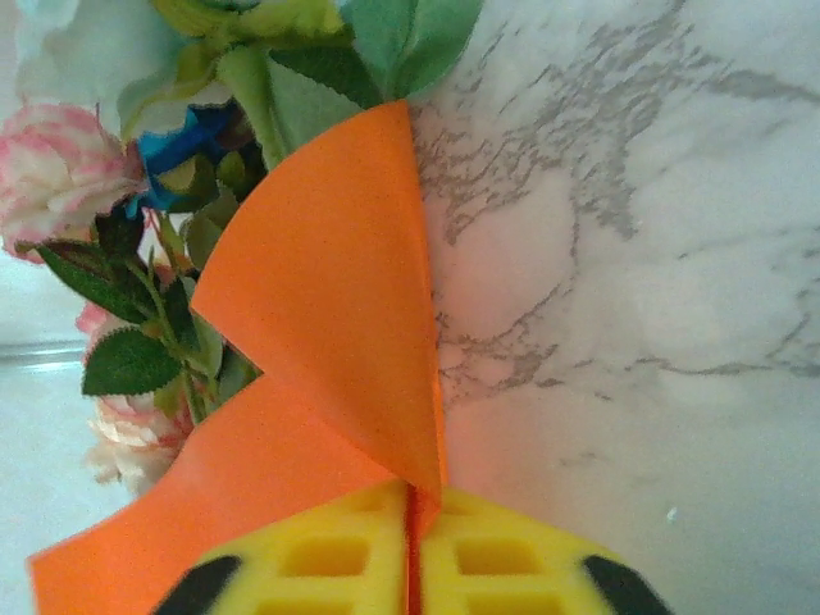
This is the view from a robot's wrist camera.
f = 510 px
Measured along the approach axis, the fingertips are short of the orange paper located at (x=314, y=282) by 25 millimeters.
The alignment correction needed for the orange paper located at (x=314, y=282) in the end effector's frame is 20 millimeters left and 35 millimeters up.
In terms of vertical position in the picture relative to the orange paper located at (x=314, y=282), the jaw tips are further down.
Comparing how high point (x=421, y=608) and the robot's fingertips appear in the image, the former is lower.
